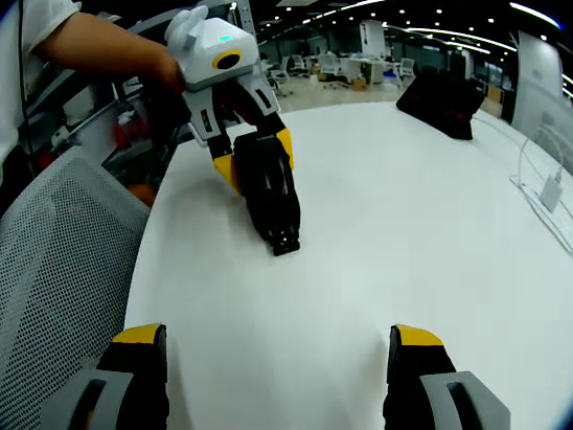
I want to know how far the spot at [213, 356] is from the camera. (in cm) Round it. Roughly 13 cm from the viewpoint.
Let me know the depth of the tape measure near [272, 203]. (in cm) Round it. Roughly 19 cm.
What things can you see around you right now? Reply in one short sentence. I can see a white table, a hand-held gripper with black and yellow parts, a person's arm, a black object, a white cable, a grey mesh surface, and office chairs and desks in the background.
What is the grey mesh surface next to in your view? The grey mesh surface is next to the left edge of the white table.
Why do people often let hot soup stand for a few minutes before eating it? They let it cool so that it doesn't burn their mouth.
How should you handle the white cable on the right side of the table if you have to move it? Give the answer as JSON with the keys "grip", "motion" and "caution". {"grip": "hold it gently by the solid plug or adapter part", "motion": "lift and move it slowly", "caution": "do not yank or sharply bend the cord, and check whether it is plugged in first"}
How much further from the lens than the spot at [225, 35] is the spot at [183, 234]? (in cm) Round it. That's about 8 cm.
